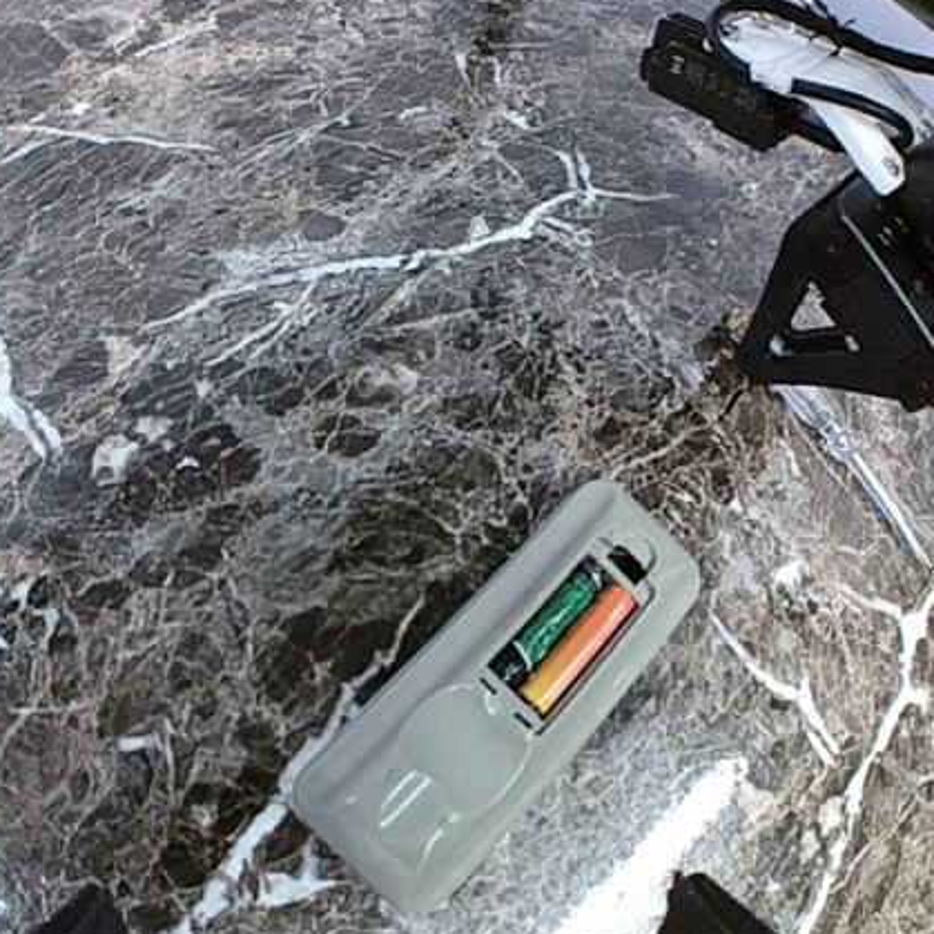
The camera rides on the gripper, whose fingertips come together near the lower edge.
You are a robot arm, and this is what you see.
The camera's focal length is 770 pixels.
Quick check: fingertips to the batteries at (569, 636), along the approach axis, how far?
Answer:
0.108 m
Is the batteries at (569, 636) within 0.02 m of the gripper's line of approach? (yes/no)
Answer:
no
Q: lateral offset of the remote control at (493, 703) from the end effector's fingertips.
Answer:
0.025 m to the right
